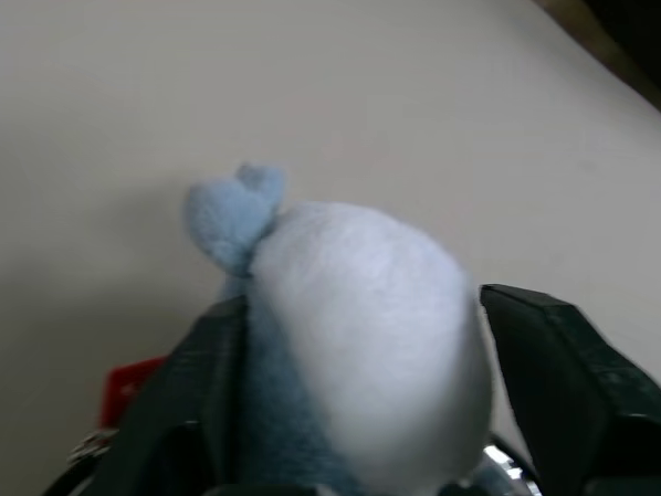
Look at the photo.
Operator: does the surface at (429, 419) sit further than 20 cm away from the lens
(yes/no)
Robot: no
Operator: The surface at (482, 294) closer than 6.6 cm to the lens? (yes/no)
Robot: no
Operator: Looking at this photo, what's the depth of the surface at (362, 267)? Tell me briefly.
Robot: Its depth is about 8.3 cm.
Operator: At what distance from the camera does the surface at (302, 440) appear? Tell me briefly.
Robot: Estimated at 7.4 cm.
Operator: For this image, is the surface at (419, 368) less than 6 cm away from the camera? (yes/no)
Robot: no
Operator: how far is it the surface at (442, 348) to the surface at (429, 419)
Tell me briefly.
Robot: Approximately 1.3 cm.
Operator: Distance from the surface at (302, 440) to the surface at (362, 267)? Tell me briefly.
Robot: 3.3 cm or so.
